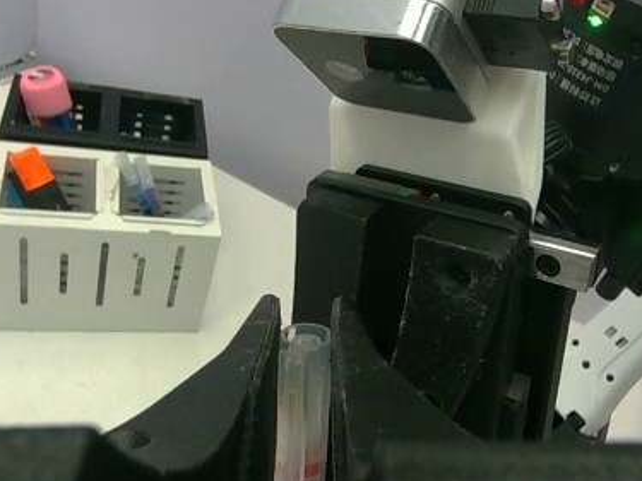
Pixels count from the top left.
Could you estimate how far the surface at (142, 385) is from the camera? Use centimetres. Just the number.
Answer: 59.2
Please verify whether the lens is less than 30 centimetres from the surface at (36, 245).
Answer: no
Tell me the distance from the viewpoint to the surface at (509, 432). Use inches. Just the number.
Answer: 7.0
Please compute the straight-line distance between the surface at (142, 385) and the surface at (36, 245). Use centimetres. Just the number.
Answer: 15.3
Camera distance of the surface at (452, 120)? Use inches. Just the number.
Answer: 6.3
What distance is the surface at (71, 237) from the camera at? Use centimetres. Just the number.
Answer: 54.0
